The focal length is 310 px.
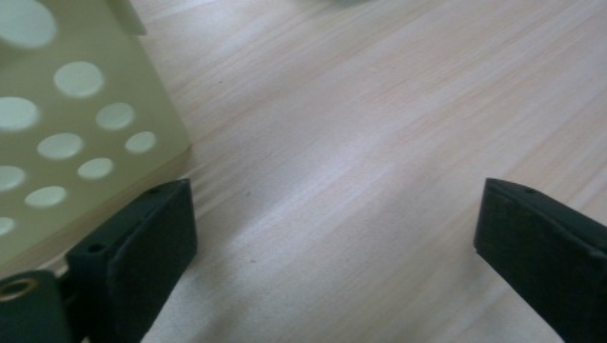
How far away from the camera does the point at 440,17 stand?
6.13 inches

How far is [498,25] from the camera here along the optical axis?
155mm

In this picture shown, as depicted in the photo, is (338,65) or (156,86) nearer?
(156,86)

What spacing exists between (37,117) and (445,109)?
13.8 centimetres

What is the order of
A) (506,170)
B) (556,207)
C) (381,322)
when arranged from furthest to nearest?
(506,170)
(381,322)
(556,207)

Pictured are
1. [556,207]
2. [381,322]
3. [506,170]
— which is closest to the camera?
[556,207]

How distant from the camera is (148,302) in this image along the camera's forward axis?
0.07 meters

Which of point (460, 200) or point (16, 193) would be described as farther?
point (460, 200)

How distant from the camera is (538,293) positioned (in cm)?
7.0

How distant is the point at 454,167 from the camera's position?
0.12 m

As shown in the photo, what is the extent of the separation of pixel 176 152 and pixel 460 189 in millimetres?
108

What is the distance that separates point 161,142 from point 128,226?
46 millimetres

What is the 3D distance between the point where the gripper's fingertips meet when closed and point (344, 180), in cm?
0.9

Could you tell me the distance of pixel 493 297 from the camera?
103 mm

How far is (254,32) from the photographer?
14.8 cm

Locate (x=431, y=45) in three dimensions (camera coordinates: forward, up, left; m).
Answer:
(0.148, 0.061, -0.062)

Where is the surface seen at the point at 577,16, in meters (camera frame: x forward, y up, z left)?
(0.159, 0.080, -0.142)

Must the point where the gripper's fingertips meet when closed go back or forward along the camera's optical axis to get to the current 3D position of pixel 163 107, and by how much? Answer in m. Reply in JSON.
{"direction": "back", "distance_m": 0.020}

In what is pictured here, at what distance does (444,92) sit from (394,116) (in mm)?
28

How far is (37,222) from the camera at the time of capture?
9.5 centimetres

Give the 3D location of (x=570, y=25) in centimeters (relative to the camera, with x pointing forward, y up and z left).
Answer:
(15.6, 7.4, -13.6)

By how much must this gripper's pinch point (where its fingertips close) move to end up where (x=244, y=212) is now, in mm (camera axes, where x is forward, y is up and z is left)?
(0, -8, 32)

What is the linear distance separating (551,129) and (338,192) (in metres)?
0.10

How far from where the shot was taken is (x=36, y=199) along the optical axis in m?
0.09

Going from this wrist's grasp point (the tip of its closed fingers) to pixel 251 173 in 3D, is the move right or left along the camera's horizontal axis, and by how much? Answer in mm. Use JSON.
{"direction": "left", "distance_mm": 30}

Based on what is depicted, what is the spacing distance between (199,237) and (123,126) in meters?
0.04

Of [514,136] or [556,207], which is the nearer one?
[556,207]
